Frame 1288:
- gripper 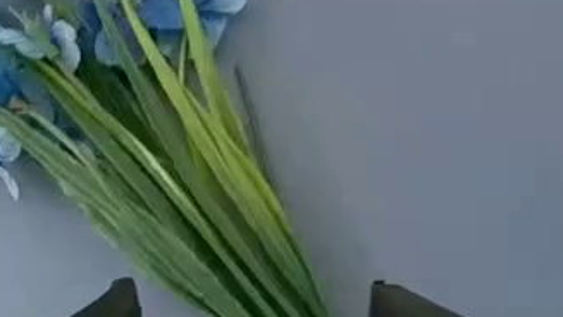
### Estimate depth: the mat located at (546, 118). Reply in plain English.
Around 172 millimetres.

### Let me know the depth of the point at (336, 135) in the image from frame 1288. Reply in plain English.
Approximately 174 millimetres.

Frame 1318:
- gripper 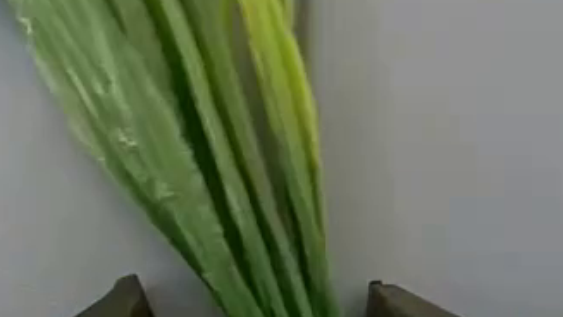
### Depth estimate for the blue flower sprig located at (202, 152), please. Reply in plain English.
Approximately 104 millimetres.

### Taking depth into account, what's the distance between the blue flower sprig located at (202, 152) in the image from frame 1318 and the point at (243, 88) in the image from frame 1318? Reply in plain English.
16 millimetres or so.

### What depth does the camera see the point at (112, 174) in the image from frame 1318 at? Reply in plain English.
Looks like 100 millimetres.

